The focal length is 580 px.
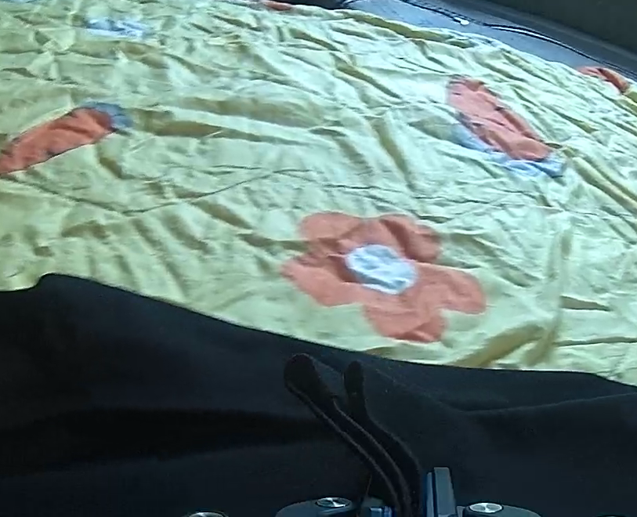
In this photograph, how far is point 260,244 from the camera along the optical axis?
27.3 cm

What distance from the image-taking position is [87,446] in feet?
0.51

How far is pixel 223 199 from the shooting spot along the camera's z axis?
29.8cm

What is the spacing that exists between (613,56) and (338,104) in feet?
4.40

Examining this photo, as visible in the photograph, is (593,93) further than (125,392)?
Yes

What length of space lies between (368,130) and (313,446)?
0.908 ft

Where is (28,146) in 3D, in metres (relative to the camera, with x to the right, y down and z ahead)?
(-0.168, -0.069, 0.305)

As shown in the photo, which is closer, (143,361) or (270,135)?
(143,361)

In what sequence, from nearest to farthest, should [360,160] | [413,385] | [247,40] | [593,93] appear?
[413,385] → [360,160] → [247,40] → [593,93]

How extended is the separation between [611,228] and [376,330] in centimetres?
24.3

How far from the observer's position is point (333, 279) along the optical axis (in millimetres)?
262

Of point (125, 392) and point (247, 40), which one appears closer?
point (125, 392)

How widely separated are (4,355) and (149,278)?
0.270ft

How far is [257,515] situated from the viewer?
0.14m

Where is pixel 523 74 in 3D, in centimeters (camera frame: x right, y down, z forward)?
(24.5, -23.7, 67.4)

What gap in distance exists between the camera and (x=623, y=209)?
406mm

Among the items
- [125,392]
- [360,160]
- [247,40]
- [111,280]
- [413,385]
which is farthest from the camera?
[247,40]

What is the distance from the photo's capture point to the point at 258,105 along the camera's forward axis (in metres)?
0.39

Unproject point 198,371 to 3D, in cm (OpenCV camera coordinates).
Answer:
(-3.8, 3.4, 17.8)

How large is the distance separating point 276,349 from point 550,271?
0.570 ft

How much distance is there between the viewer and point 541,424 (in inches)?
7.40

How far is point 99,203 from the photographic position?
275mm
